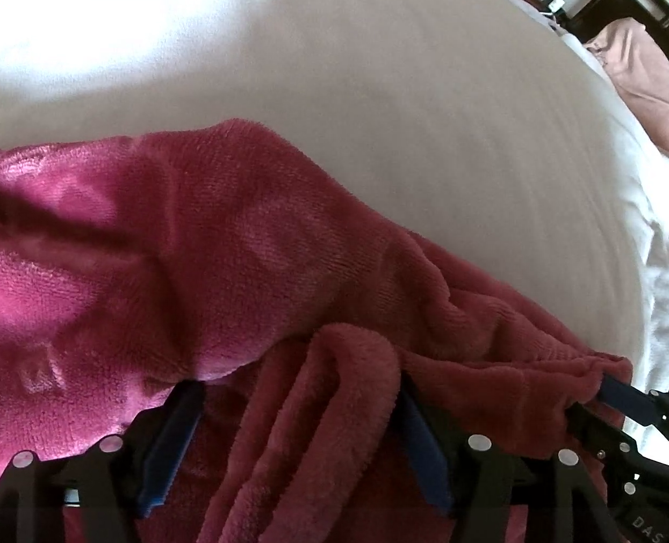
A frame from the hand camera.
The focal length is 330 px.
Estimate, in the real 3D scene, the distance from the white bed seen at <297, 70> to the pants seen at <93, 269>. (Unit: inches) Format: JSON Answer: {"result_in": 6.3}
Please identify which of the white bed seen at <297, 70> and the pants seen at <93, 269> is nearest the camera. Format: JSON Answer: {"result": "pants"}
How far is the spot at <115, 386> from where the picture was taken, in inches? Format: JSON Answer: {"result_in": 3.4}
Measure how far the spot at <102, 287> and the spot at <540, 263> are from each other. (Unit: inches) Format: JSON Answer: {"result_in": 10.4}
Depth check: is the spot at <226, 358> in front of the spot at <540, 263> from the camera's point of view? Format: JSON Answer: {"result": true}
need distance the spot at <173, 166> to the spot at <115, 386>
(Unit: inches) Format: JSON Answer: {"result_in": 3.0}
